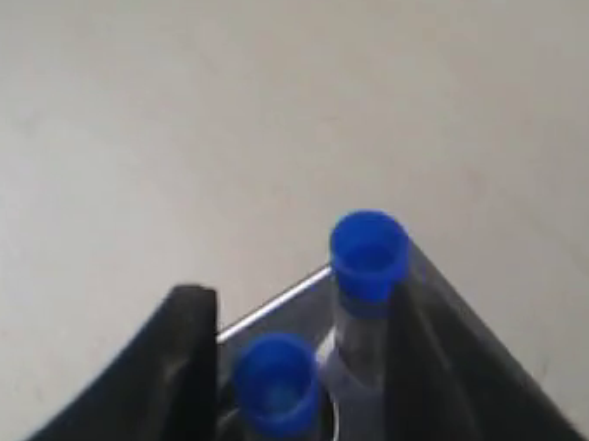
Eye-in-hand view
Side offset from my fingertips to the blue-capped tube @ (370, 247)? Roughly is fine. Write numbers in words.
one centimetre to the right
